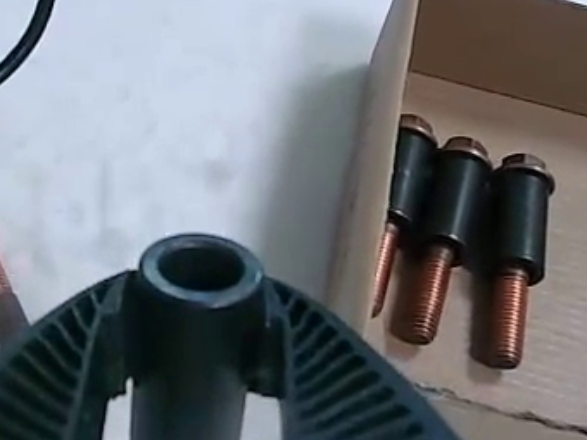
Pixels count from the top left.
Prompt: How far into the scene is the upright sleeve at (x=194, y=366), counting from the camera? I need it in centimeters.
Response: The depth is 12.0 centimeters.

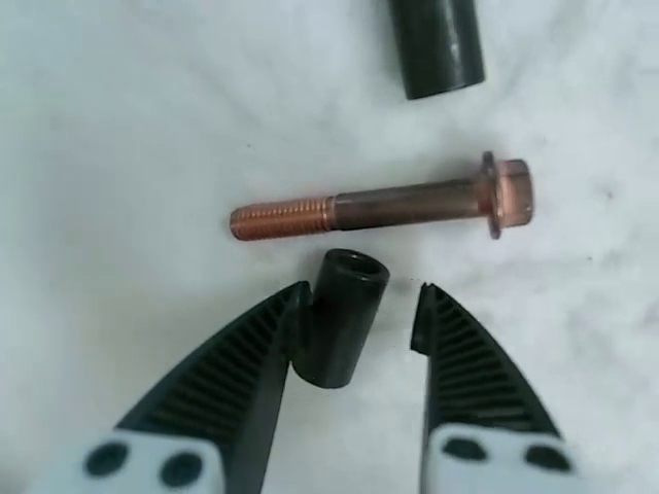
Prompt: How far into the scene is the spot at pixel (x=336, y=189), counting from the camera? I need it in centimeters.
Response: The depth is 12.8 centimeters.

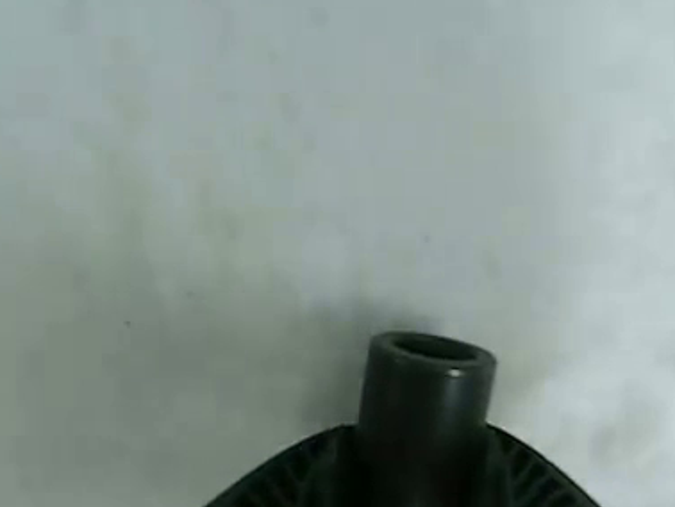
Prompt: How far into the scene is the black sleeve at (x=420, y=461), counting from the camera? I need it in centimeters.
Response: The depth is 11.2 centimeters.

